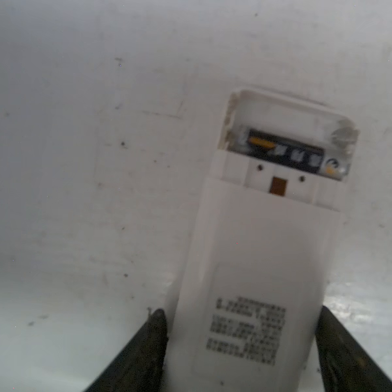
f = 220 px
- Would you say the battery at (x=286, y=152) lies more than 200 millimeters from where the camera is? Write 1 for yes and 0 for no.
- 0
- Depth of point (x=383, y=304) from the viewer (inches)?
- approx. 3.1 inches
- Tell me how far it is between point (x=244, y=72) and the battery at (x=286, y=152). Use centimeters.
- approx. 3.4 centimeters
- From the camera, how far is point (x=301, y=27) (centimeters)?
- approx. 7.7 centimeters
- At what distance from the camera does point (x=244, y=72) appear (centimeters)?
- approx. 8.4 centimeters
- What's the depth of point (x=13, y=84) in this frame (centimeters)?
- approx. 10.6 centimeters
